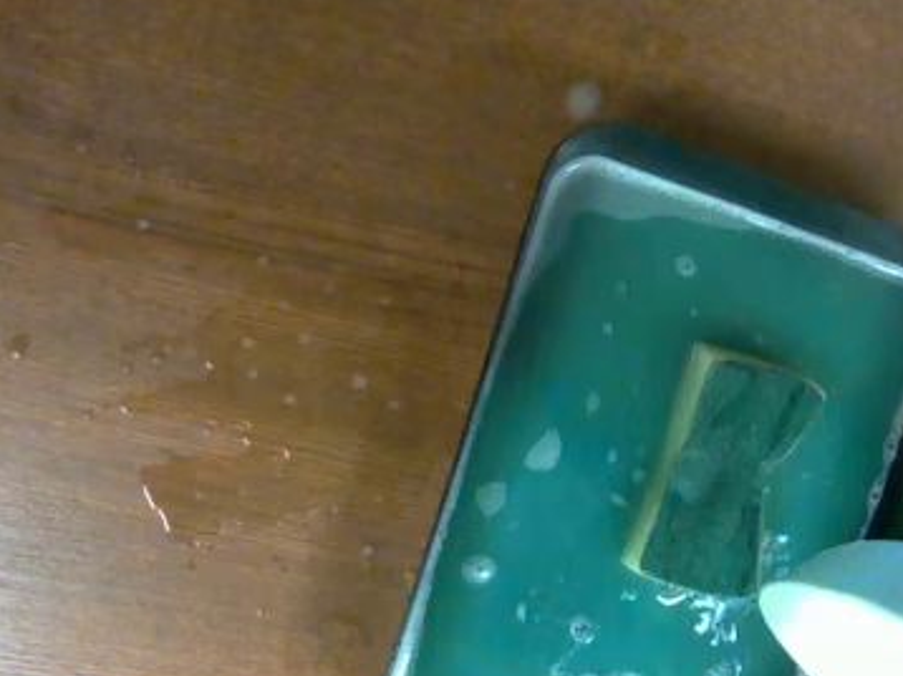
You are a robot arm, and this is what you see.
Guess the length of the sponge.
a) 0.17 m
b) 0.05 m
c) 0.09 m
c) 0.09 m
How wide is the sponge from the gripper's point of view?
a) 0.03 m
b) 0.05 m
b) 0.05 m
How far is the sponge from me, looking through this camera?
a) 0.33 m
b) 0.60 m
a) 0.33 m
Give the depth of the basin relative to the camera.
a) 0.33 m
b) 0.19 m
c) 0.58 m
a) 0.33 m
